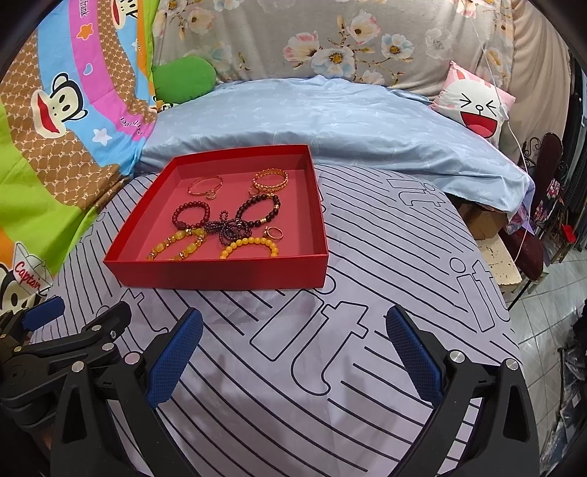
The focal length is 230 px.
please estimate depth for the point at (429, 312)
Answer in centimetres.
Roughly 19.4 cm
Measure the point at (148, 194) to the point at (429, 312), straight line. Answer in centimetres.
Roughly 38.6 cm
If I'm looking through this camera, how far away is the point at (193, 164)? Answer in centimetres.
Roughly 35.8 cm
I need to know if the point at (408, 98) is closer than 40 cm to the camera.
No
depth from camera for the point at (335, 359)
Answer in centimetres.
Roughly 17.3 cm
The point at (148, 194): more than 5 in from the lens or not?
Yes
